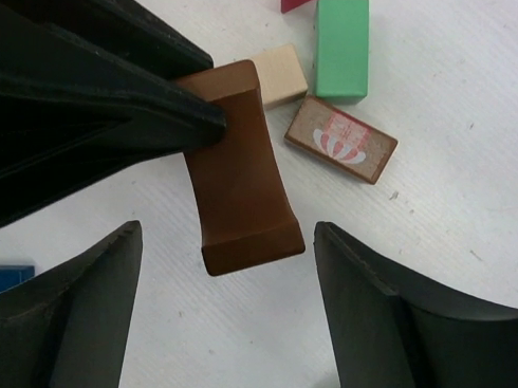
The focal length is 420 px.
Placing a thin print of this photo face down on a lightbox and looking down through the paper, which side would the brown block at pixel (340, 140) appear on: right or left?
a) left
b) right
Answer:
a)
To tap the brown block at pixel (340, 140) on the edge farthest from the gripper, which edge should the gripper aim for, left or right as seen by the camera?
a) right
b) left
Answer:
a)
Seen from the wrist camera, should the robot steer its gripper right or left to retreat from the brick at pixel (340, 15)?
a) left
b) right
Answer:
a)
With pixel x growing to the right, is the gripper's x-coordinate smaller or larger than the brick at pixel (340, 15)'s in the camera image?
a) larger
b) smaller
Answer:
b)
